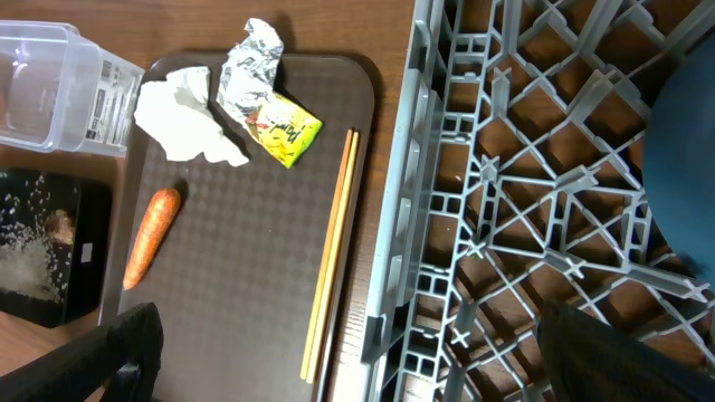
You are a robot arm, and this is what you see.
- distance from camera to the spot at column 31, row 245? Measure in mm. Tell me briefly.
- Estimated at 494 millimeters.
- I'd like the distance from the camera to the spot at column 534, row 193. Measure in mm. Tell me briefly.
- Estimated at 281 millimeters.
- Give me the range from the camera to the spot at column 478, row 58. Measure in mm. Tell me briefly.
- The spot at column 478, row 58 sits about 297 millimeters away.
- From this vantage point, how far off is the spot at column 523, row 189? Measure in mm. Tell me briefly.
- Approximately 284 millimeters.
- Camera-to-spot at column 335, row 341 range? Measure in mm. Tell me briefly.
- Roughly 338 millimeters from the viewpoint.
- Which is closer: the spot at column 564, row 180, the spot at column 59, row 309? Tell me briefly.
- the spot at column 564, row 180
